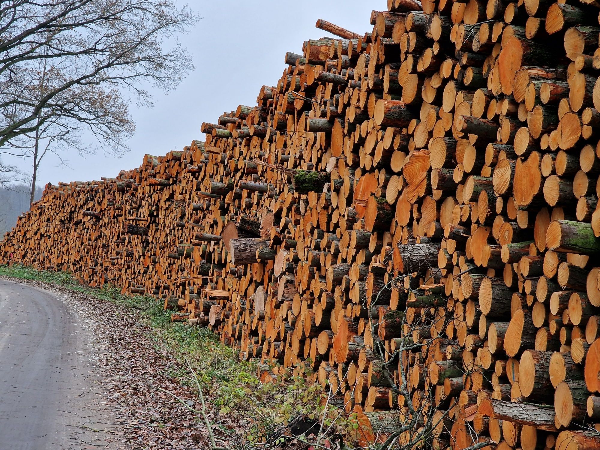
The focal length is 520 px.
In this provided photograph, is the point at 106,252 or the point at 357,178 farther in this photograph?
the point at 106,252

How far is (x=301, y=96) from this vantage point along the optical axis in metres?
6.86

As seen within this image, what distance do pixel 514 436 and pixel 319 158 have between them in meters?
4.02

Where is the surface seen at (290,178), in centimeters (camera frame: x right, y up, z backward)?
(-12, 61, -686)

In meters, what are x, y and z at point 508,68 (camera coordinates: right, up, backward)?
(1.31, 0.99, -3.26)

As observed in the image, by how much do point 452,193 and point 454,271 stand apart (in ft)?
1.99

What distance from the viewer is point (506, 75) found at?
3271 millimetres

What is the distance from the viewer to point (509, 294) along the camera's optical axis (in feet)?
10.5

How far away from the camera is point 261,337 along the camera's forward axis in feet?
22.9

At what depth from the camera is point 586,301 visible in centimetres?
261

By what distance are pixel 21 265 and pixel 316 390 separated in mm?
21668

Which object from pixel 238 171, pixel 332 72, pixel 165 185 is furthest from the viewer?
pixel 165 185

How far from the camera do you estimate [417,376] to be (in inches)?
150

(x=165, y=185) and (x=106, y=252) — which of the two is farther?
(x=106, y=252)

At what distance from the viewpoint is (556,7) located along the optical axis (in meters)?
2.92

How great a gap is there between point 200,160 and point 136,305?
4293 millimetres

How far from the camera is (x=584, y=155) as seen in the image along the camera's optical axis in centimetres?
267

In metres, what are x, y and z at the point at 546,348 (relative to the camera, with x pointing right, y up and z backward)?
(1.36, -0.68, -2.85)

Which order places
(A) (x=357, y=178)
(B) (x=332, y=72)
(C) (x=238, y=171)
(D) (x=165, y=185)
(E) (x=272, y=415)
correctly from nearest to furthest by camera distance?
(E) (x=272, y=415), (A) (x=357, y=178), (B) (x=332, y=72), (C) (x=238, y=171), (D) (x=165, y=185)

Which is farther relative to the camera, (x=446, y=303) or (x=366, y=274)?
(x=366, y=274)

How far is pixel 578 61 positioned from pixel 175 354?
6.73 meters

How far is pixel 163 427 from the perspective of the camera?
502 centimetres

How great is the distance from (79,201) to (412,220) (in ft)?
56.3
